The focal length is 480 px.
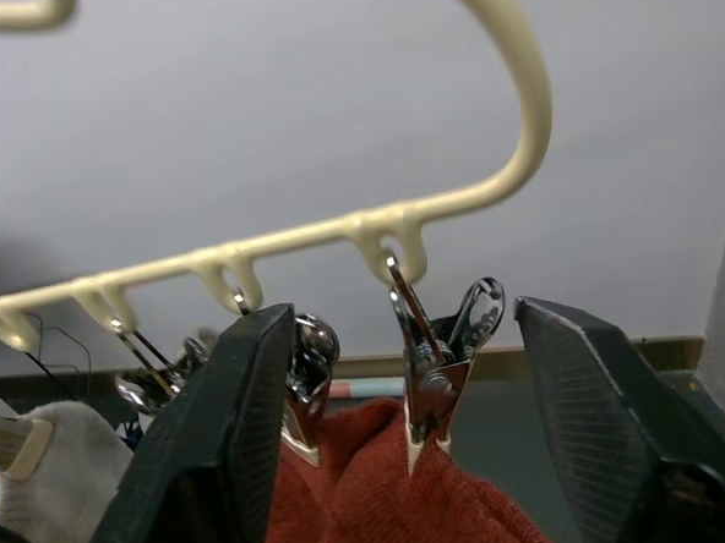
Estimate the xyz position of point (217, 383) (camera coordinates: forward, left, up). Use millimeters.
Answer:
(71, 22, -17)

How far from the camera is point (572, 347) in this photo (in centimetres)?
8.2

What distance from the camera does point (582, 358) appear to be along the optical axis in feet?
0.256

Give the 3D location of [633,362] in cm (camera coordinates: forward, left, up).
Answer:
(7.2, -4.1, -1.4)

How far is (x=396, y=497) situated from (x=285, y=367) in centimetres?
5.2

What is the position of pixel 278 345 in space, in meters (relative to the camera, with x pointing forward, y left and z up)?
(0.090, 0.016, -0.014)

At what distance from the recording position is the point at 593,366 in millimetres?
74

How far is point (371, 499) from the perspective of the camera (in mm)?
121

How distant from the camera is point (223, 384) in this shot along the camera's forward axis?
0.232ft

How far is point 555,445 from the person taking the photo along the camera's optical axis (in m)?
0.090

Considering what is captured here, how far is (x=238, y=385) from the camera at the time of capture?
0.231 feet

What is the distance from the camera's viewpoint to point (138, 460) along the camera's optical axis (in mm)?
63

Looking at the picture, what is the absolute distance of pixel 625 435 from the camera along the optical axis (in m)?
0.065
